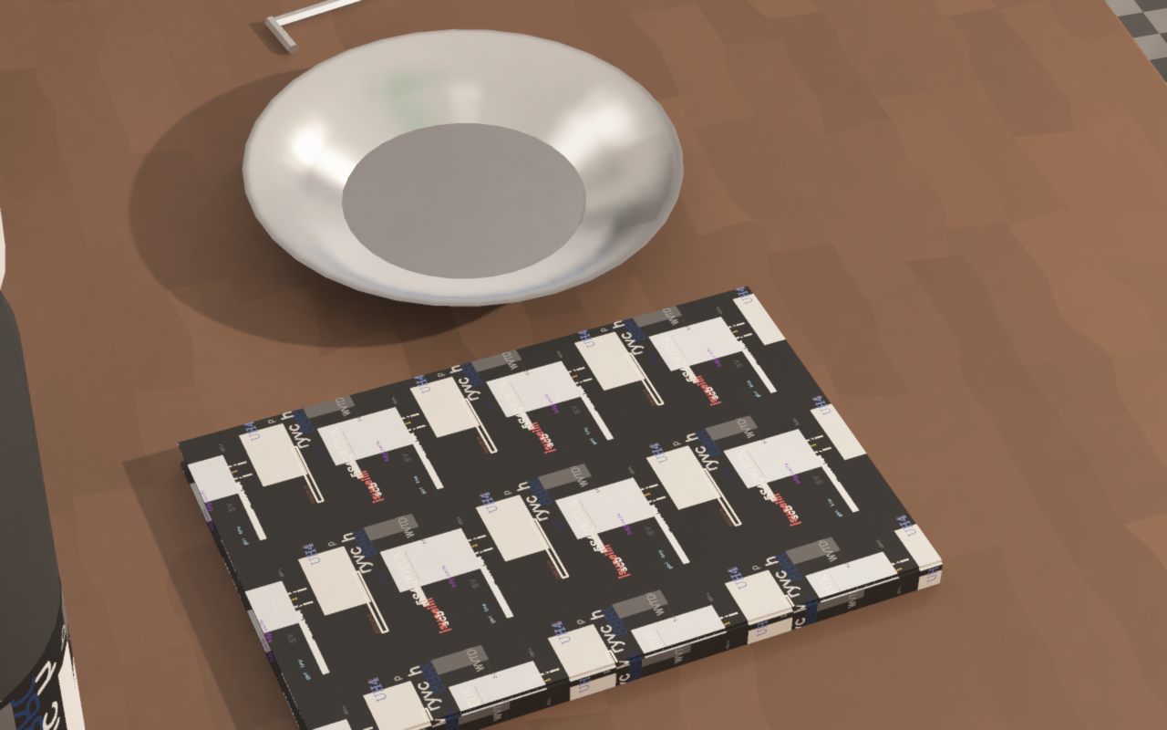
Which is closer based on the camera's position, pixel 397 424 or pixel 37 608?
pixel 37 608

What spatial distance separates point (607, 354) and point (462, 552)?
0.102 m

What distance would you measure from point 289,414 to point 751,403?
151 mm

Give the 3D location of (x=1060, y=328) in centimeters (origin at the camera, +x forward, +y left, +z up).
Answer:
(94.7, -16.5, 1.3)

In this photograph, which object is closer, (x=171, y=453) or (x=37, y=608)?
(x=37, y=608)

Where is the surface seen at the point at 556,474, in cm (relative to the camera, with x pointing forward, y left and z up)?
(87.7, 0.9, -3.5)

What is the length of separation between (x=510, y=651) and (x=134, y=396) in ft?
0.572

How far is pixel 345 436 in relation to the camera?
2.912 feet

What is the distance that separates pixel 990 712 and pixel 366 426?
221 mm

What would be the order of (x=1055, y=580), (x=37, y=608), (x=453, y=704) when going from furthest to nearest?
(x=1055, y=580), (x=453, y=704), (x=37, y=608)

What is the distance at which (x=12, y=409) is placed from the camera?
1.909 feet

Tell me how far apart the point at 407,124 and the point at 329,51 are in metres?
0.061

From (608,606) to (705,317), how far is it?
0.137 m

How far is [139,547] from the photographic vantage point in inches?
34.00

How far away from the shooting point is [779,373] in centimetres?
91.3

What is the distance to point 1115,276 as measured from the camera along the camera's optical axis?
96.8 centimetres

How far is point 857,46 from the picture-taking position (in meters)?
1.065

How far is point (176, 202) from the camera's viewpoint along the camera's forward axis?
0.988 m

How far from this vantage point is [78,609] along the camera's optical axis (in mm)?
844

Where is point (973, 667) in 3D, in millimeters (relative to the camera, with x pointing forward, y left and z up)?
(834, -118, -92)

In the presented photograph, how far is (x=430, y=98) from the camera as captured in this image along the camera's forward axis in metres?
1.020

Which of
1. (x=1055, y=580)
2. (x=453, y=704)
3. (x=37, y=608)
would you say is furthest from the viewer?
(x=1055, y=580)
